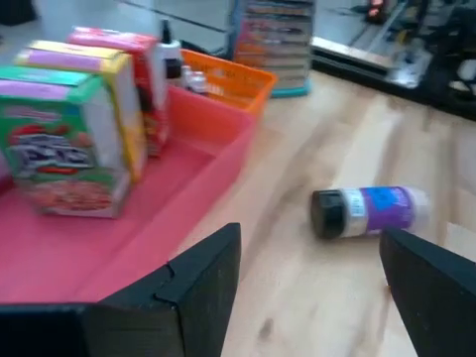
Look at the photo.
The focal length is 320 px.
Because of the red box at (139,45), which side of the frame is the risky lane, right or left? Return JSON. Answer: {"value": "left"}
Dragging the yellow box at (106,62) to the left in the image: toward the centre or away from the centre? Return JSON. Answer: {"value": "away from the centre"}
